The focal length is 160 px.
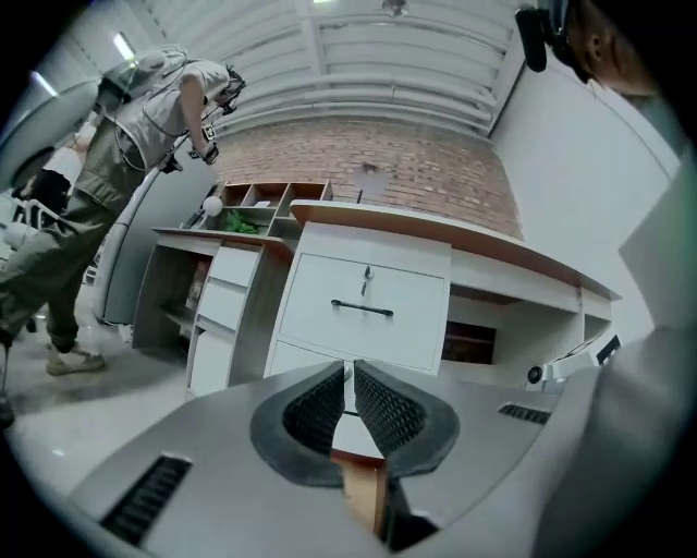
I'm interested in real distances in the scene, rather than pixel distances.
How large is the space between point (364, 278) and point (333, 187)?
997mm

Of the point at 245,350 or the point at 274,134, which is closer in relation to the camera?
the point at 245,350

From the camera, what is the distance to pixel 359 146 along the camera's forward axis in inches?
45.72

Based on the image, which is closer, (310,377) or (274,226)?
(310,377)

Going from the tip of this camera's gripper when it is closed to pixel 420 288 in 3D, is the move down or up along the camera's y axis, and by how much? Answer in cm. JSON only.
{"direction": "up", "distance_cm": 3.9}

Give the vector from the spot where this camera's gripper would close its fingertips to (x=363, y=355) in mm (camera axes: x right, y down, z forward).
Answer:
(21, 81, 170)

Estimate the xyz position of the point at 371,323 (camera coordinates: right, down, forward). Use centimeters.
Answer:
(4.5, 7.7, 29.3)

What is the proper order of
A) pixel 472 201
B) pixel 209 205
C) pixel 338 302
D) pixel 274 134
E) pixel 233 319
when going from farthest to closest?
pixel 274 134 > pixel 472 201 > pixel 209 205 > pixel 233 319 > pixel 338 302

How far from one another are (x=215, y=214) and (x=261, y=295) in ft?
2.820

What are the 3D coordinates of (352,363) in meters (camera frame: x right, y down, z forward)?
(0.009, 0.149, 0.279)

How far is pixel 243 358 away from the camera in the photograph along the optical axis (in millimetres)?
485

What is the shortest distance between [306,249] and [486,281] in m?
0.397

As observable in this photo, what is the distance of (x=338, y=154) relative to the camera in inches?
45.48

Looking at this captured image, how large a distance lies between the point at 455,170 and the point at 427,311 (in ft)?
4.572

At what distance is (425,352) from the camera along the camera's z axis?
269mm

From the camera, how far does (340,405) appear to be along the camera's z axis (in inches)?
3.74

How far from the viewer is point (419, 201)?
3.209 ft

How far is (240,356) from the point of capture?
0.467m

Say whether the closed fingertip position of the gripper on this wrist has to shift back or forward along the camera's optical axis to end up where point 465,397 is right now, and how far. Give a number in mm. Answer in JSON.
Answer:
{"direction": "back", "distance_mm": 57}

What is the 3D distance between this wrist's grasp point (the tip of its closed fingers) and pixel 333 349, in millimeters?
196

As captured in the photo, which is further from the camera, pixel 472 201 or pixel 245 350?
pixel 472 201

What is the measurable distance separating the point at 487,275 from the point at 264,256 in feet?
2.079

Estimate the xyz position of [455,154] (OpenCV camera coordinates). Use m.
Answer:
(0.952, -1.114, 1.078)

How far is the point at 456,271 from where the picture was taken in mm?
307

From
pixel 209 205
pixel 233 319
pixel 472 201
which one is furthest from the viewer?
pixel 472 201

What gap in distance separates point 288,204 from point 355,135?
0.973 metres

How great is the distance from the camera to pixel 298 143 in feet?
4.116
